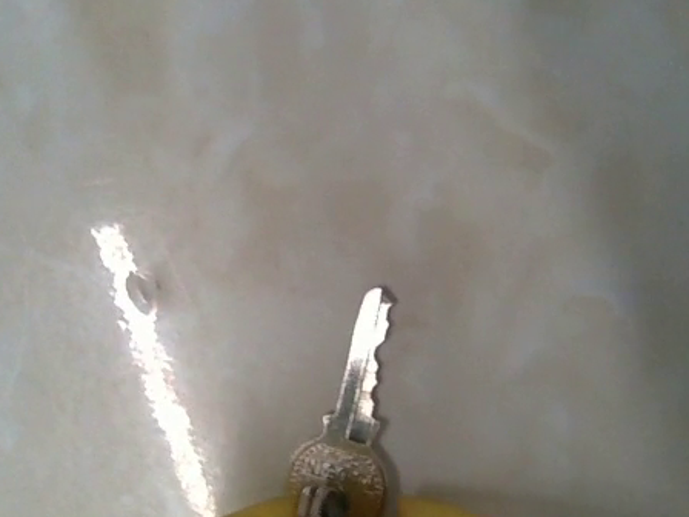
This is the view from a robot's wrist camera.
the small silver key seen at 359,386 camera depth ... 3.7 in
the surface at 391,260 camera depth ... 3.8 in
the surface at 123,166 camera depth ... 3.9 in
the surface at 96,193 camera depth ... 3.9 in
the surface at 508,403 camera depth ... 3.7 in
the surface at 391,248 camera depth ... 3.8 in
